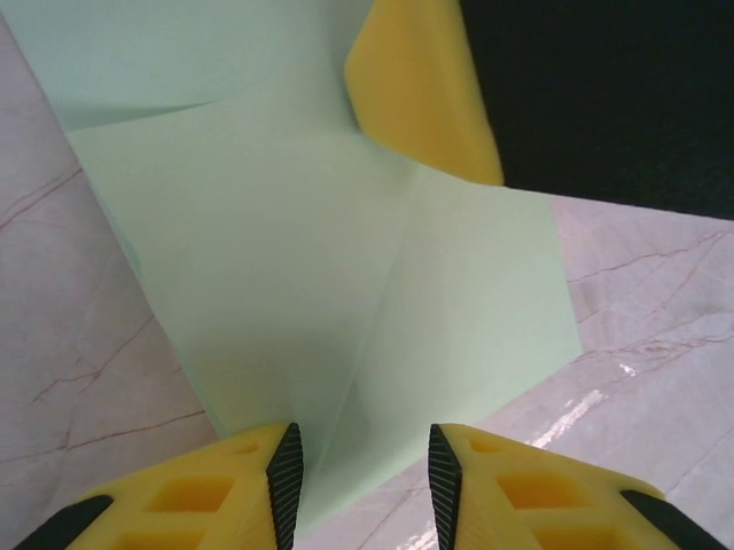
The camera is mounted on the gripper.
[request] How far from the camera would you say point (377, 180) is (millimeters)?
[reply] About 98 mm.
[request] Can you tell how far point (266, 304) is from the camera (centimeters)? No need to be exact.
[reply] About 9 cm.
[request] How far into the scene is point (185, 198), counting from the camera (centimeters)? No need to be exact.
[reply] About 8 cm.
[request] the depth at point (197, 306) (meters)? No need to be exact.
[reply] About 0.09 m.
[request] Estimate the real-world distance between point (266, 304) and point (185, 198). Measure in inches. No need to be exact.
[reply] About 1 in.
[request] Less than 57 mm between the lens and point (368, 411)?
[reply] Nope.
